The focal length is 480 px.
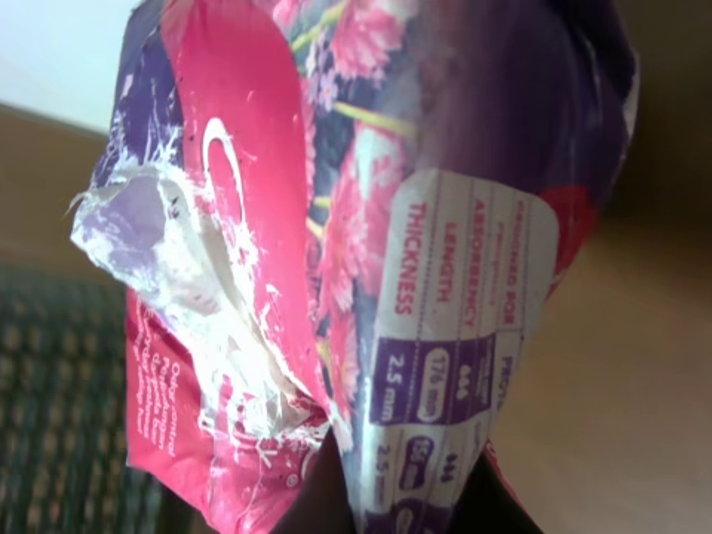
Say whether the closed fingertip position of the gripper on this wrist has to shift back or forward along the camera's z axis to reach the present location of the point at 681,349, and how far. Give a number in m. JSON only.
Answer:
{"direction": "forward", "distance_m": 0.081}

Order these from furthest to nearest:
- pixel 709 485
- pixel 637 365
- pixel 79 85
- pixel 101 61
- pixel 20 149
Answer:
1. pixel 20 149
2. pixel 79 85
3. pixel 101 61
4. pixel 637 365
5. pixel 709 485

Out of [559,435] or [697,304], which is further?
[559,435]

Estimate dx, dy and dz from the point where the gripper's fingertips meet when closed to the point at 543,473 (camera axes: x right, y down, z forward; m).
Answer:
(0.081, 0.061, 0.121)

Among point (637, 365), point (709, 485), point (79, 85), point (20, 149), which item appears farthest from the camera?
point (20, 149)

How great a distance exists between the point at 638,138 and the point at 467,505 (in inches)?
8.03

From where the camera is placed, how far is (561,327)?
221mm

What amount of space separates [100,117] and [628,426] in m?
0.882

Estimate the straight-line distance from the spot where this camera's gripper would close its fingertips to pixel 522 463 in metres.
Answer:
0.162

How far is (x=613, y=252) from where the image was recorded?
8.12 inches

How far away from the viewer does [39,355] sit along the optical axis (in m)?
0.471

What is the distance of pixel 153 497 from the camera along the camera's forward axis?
0.558 meters

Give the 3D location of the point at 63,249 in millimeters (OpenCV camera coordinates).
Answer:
(-470, -27, 803)

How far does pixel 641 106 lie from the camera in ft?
0.678

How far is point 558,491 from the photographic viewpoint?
0.208 m

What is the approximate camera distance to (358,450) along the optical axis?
0.060 metres

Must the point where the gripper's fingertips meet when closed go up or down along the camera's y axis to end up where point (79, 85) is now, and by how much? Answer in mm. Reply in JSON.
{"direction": "up", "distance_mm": 301}

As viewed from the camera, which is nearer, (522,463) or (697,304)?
(697,304)

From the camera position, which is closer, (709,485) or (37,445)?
(709,485)

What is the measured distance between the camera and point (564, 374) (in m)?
0.216

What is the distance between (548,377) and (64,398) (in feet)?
1.500

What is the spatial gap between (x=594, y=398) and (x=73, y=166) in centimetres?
88.1

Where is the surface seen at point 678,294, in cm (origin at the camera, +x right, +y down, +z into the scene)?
(12.7, 1.1, 18.0)

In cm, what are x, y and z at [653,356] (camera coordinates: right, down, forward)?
(11.9, 3.6, 18.4)

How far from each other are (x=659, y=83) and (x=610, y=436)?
15.4cm

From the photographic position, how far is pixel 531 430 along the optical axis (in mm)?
225

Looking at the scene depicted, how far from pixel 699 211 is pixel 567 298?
0.066 m
